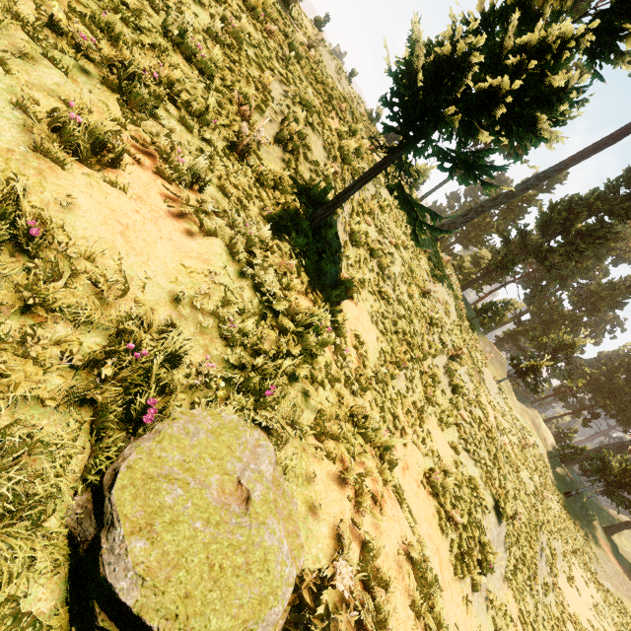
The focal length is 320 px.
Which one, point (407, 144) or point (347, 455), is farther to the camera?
point (407, 144)

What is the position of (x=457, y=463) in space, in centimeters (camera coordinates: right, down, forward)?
(452, 471, 1001)

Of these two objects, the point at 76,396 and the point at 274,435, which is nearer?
the point at 76,396

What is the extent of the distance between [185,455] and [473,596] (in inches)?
385

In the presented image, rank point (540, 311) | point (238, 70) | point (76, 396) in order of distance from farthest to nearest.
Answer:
point (540, 311) → point (238, 70) → point (76, 396)

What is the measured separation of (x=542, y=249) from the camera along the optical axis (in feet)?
105

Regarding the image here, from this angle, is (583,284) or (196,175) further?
(583,284)

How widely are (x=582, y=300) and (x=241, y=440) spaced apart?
76.5 meters

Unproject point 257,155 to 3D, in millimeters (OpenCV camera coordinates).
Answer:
(-1132, -3144, 6191)

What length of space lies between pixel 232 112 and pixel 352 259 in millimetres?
4961

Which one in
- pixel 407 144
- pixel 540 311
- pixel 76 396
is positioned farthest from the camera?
pixel 540 311

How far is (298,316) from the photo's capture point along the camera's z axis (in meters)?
4.06

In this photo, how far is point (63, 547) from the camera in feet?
5.94

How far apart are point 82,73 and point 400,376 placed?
30.7 feet

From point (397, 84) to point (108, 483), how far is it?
5.66 m

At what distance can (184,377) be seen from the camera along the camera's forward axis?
284 centimetres

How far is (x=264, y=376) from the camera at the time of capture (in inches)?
131

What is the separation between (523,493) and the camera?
16.5 meters

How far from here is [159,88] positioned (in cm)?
412

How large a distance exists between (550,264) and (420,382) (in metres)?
32.5

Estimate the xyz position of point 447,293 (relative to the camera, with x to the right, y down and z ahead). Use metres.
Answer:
(6.75, -1.14, 16.19)

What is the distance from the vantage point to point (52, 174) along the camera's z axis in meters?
2.69

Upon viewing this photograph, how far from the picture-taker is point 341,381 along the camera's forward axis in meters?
4.70
